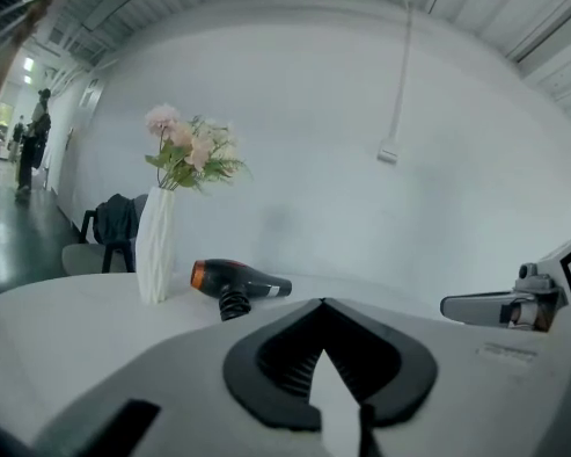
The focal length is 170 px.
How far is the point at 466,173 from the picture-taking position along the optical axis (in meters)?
0.545

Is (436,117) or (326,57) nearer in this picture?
(436,117)

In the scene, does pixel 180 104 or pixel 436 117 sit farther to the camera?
pixel 180 104

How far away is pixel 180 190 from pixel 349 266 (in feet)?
3.135

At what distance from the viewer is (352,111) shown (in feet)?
2.182

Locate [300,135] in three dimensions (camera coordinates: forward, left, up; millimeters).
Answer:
(732, -59, 426)

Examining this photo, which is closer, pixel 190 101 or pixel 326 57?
pixel 326 57

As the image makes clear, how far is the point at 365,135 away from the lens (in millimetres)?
661

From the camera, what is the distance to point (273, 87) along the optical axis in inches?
29.35

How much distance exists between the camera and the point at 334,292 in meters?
0.559

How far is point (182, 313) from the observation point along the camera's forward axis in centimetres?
30.7

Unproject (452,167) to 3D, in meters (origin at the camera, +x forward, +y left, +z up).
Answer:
(0.565, -0.772, 0.281)

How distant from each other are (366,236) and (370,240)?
0.026 metres

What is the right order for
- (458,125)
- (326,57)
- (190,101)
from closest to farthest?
(458,125) → (326,57) → (190,101)

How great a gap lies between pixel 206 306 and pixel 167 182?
25.0 centimetres

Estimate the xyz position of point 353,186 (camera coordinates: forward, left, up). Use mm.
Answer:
(694, -290, 182)

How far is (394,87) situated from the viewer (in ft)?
1.964

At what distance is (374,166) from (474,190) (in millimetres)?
544

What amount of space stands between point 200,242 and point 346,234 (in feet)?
2.386

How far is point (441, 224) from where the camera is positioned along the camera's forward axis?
1.978 feet

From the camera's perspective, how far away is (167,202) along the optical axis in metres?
0.269

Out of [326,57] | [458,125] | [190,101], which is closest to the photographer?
[458,125]

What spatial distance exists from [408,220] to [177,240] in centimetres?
117.8
